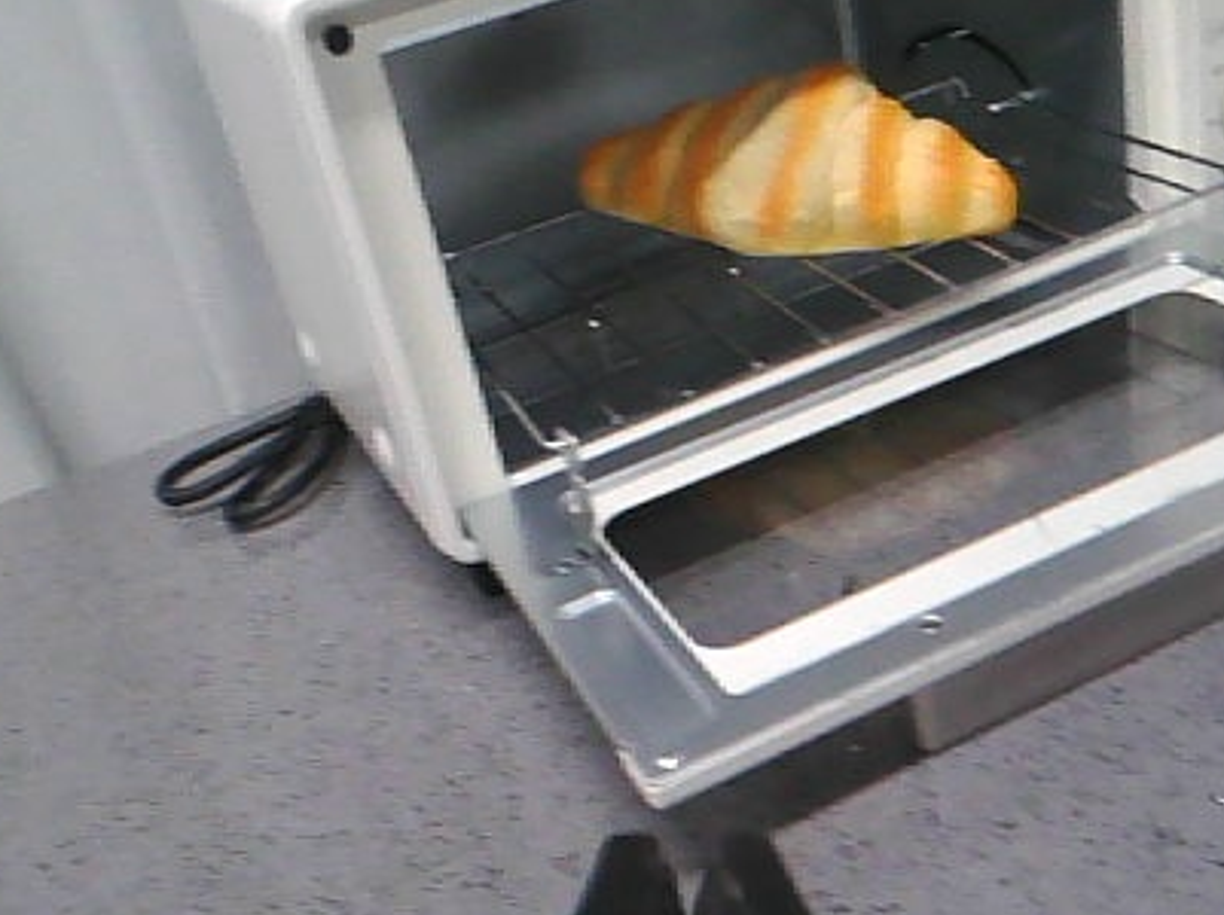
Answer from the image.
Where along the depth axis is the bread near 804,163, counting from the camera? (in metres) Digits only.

0.479

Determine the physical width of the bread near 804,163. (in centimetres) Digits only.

5.8

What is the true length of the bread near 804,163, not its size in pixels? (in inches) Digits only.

5.5

